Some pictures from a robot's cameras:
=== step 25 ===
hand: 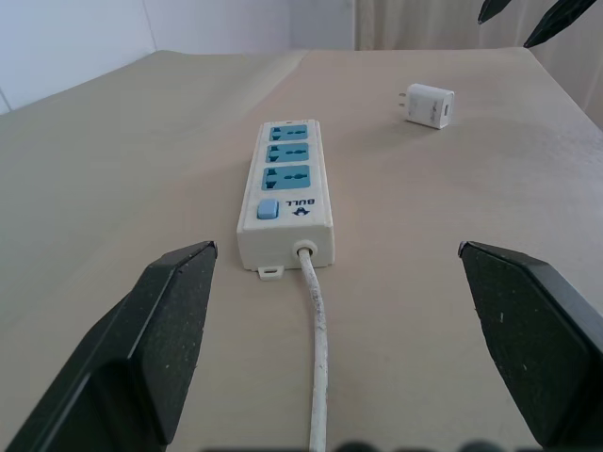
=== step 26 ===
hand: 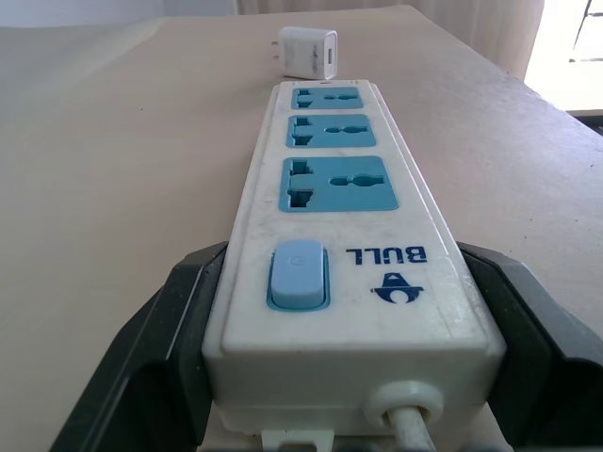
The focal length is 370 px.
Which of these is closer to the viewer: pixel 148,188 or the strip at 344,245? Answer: The strip at 344,245.
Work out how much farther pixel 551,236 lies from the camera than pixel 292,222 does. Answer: 4.4 centimeters.
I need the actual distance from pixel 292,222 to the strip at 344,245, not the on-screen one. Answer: 1.6 centimeters.
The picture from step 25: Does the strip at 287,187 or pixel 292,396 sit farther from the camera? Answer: The strip at 287,187.
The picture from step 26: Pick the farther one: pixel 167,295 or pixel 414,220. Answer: Pixel 414,220.
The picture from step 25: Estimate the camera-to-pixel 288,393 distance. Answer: 16.4 centimeters.
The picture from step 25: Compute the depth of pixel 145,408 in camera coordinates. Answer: 6.3 centimeters.
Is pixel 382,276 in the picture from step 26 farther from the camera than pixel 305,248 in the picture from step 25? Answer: No.
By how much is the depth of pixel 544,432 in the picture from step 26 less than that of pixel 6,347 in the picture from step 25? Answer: 13.7 centimeters.
